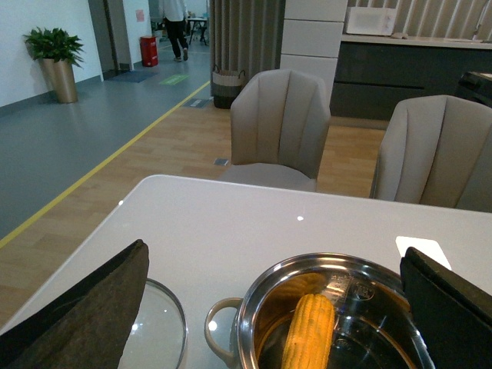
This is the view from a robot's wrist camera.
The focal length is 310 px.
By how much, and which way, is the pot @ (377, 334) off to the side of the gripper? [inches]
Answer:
With respect to the gripper tips, the lateral displacement of the pot @ (377, 334) is 6.2 in to the right.
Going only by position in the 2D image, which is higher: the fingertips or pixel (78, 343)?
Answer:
In the 2D image, the fingertips appear higher than pixel (78, 343).
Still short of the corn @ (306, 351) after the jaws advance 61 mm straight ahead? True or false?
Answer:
True
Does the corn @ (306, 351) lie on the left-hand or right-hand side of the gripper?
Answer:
Relative to the end effector, the corn @ (306, 351) falls on the right.
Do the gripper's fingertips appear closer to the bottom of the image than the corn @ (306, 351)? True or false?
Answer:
False.
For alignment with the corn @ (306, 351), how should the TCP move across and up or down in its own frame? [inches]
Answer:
The in-plane displacement from the gripper axis to the corn @ (306, 351) amounts to 2.3 in to the right and 9.9 in down.
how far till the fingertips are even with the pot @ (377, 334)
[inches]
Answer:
The remaining forward travel before the fingers are even with the pot @ (377, 334) is 6.4 in.
